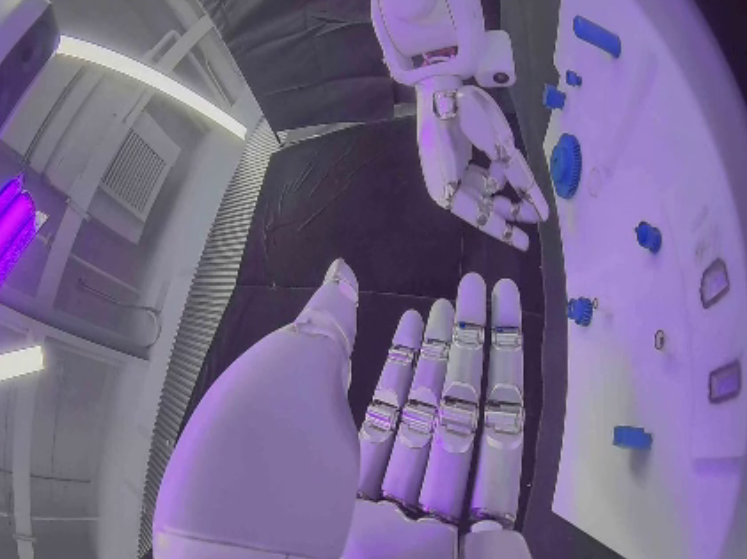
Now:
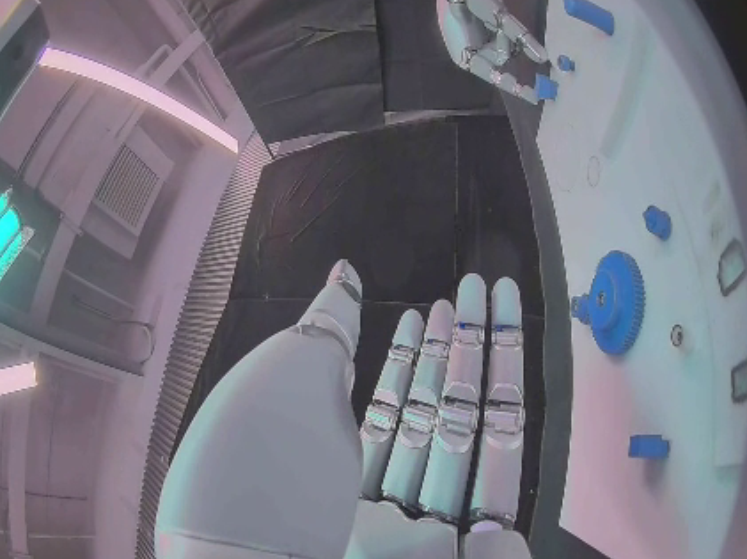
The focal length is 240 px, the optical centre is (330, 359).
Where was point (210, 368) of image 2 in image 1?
[217, 353]
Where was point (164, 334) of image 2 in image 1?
[170, 319]
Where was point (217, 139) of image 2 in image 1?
[224, 125]
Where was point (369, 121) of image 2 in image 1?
[379, 113]
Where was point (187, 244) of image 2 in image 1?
[193, 229]
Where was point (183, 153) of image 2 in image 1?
[190, 139]
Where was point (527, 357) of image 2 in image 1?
[527, 356]
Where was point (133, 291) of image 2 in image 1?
[140, 276]
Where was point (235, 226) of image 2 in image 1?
[241, 213]
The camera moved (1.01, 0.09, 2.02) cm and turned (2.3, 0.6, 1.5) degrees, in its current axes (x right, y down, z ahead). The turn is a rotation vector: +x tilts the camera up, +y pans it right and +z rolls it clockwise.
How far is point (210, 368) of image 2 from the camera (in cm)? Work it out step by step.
Same point in image 1: (217, 353)
Lens distortion: too large to triangulate
Depth ≈ 104.1 cm
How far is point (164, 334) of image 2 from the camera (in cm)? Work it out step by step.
Same point in image 1: (170, 319)
Lens distortion: too large to triangulate
Depth ≈ 137.4 cm
